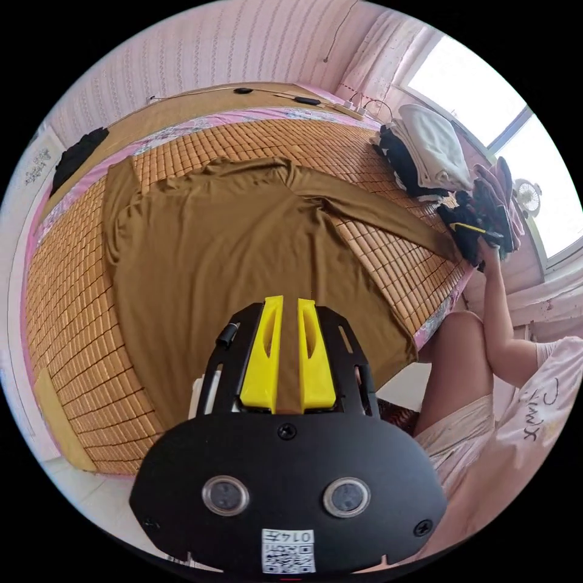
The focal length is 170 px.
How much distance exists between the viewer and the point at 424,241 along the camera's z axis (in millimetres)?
424

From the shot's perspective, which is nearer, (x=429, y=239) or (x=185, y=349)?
(x=185, y=349)

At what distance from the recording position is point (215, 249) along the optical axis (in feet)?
0.93

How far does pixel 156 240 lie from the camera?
26.2cm

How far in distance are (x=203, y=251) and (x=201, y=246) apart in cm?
1.2

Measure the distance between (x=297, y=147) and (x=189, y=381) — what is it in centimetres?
66.7

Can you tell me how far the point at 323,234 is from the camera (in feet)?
1.10

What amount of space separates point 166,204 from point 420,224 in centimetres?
72.4

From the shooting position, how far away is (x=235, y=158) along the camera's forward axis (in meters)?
0.35

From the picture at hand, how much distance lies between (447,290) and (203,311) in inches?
25.22

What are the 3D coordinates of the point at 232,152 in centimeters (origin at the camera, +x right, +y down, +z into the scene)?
(-17.3, -40.9, 35.8)

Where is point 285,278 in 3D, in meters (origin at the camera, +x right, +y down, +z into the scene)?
(-0.015, -0.034, 0.296)

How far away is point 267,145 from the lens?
0.39m

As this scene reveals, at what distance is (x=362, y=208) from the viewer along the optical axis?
389 mm

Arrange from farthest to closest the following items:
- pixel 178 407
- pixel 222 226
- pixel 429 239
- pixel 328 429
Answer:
pixel 429 239, pixel 222 226, pixel 178 407, pixel 328 429

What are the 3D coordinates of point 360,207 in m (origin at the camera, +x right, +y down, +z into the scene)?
(0.173, -0.233, 0.388)

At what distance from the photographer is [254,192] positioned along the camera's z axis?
334mm

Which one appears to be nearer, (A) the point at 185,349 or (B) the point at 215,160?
(A) the point at 185,349

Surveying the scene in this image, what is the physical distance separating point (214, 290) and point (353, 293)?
0.25 m

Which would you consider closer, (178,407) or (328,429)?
(328,429)

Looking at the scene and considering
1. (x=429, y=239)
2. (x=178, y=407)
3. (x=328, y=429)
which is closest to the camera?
(x=328, y=429)

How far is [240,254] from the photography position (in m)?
0.29

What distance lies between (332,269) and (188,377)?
31.6cm
